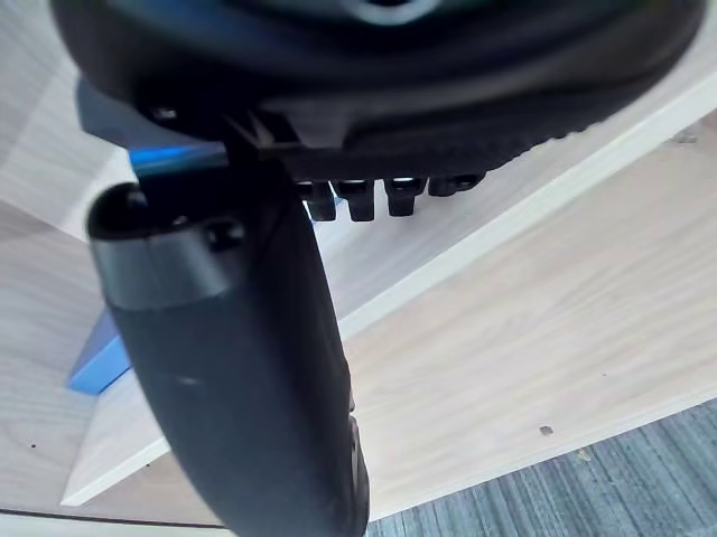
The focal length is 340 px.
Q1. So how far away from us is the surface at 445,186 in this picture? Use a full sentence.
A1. The estimated depth of the surface at 445,186 from the camera is 122 mm.

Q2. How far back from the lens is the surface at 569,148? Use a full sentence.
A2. From where the picture was taken, the surface at 569,148 is about 111 mm away.

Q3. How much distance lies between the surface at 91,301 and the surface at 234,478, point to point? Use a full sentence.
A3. The distance of the surface at 91,301 from the surface at 234,478 is about 567 mm.

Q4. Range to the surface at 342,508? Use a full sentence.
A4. Looking through the camera, the surface at 342,508 is about 77 mm away.

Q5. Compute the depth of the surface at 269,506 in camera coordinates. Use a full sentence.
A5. Measured from the camera, the surface at 269,506 is 69 mm away.

